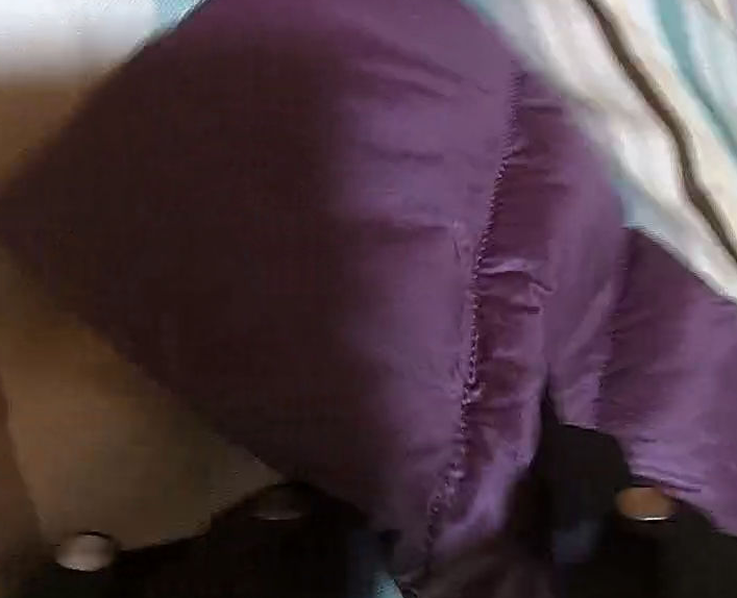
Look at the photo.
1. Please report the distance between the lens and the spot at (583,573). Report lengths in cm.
It's roughly 7.2 cm from the lens.
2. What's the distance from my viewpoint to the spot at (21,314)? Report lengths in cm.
About 11.1 cm.
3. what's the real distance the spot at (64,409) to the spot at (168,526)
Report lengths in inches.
Just about 1.1 in.
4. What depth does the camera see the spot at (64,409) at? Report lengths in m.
That's 0.110 m.
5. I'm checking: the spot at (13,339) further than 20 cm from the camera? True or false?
false
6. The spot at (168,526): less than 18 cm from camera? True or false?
true
